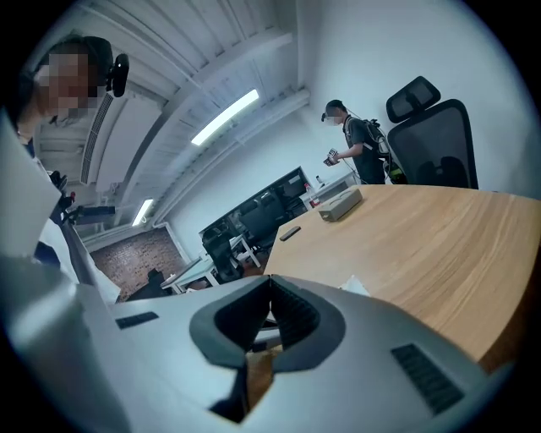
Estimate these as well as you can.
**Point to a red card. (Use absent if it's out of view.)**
absent

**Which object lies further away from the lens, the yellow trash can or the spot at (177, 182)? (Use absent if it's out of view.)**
absent

